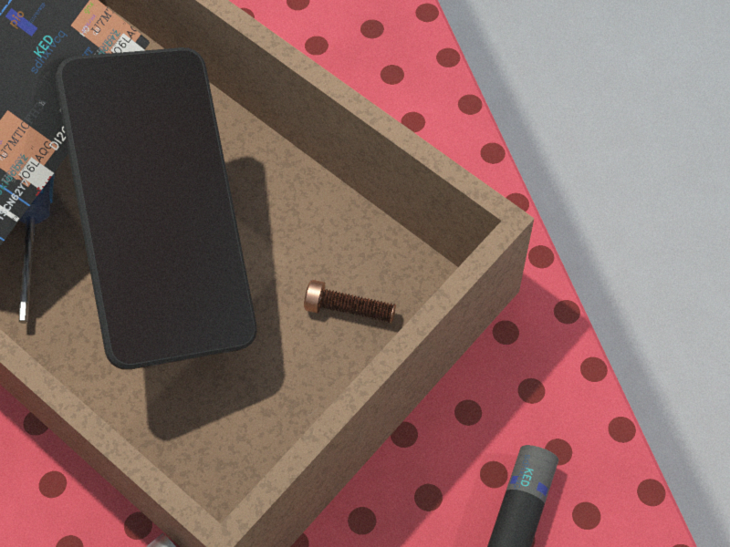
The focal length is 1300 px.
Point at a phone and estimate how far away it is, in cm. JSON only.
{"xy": [155, 206], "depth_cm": 58.3}
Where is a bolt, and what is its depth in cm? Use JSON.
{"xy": [346, 303], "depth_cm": 62.3}
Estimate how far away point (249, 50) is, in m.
0.628
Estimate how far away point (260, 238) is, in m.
0.652
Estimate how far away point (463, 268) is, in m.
0.562
